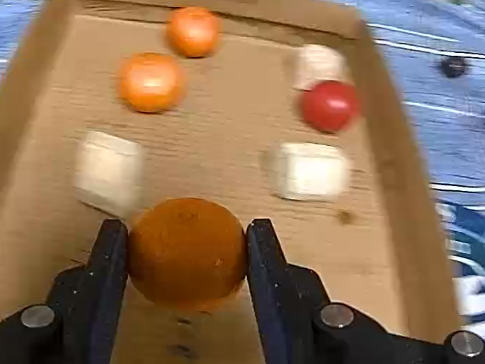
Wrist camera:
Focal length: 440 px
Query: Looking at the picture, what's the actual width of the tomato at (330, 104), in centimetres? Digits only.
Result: 3.4
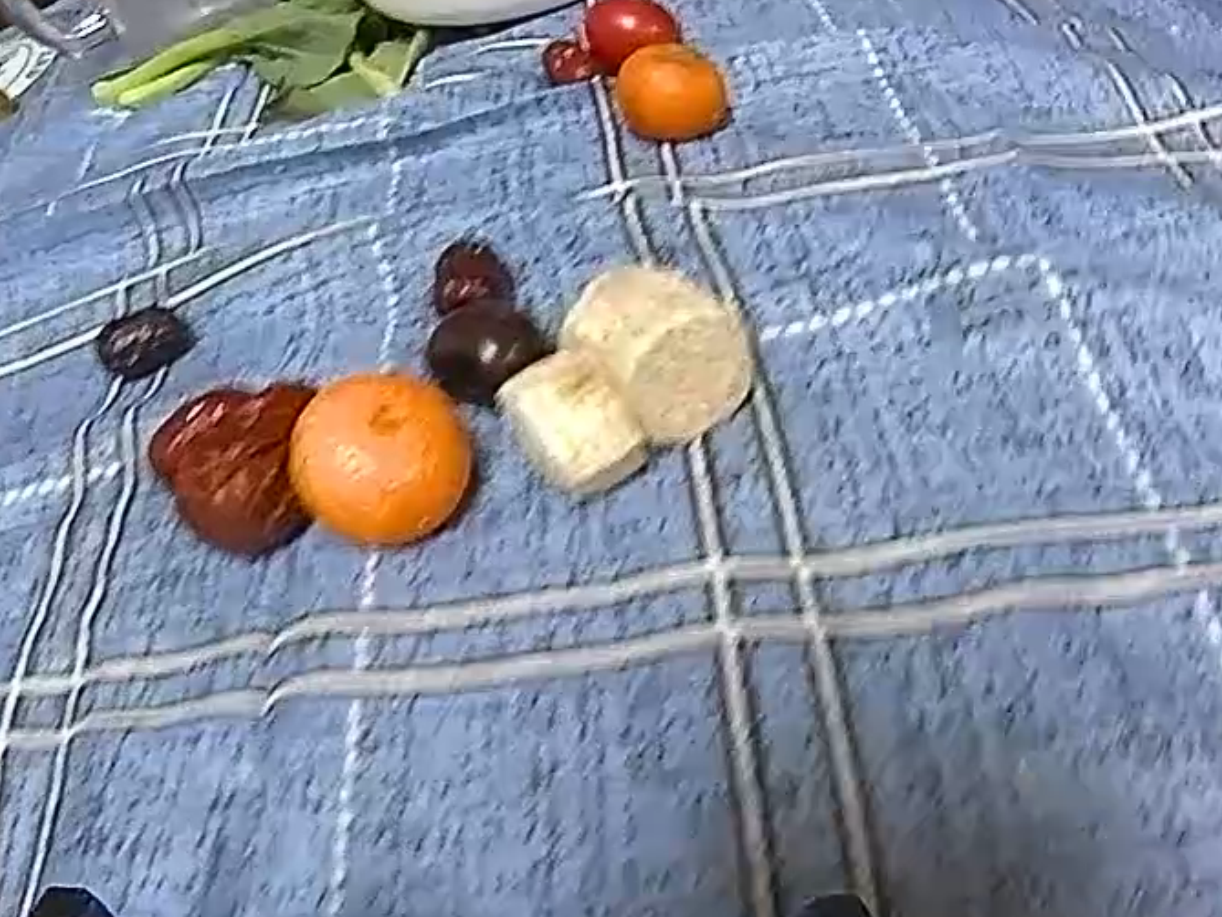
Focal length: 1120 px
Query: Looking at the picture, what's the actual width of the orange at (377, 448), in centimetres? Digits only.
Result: 3.7
